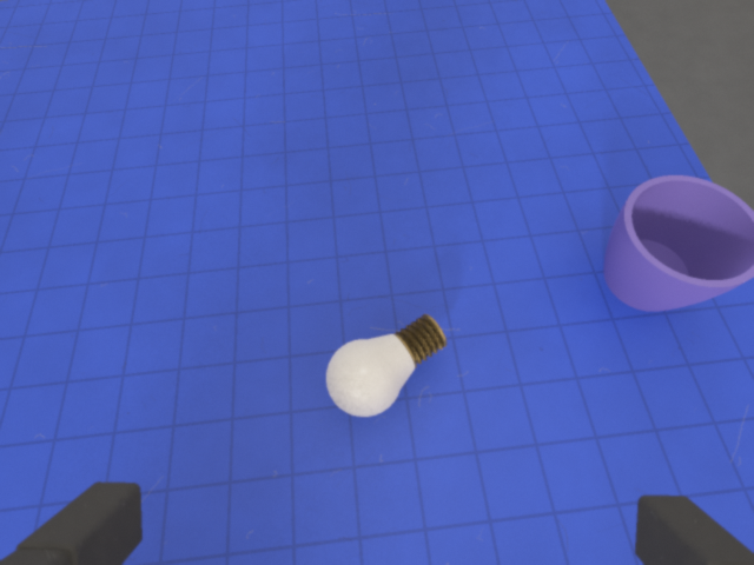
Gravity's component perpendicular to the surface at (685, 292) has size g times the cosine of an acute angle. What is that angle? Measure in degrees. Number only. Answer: 84
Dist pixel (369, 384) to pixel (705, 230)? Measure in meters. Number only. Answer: 0.164
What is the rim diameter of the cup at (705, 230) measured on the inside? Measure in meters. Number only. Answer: 0.048
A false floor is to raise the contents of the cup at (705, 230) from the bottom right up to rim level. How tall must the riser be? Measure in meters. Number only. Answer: 0.035
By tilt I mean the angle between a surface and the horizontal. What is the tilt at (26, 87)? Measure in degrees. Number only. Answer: 0
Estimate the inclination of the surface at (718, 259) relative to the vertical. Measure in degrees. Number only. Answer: 12
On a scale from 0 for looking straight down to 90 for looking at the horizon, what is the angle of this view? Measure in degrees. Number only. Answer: 28
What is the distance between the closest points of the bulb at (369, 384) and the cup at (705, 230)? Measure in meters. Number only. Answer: 0.080
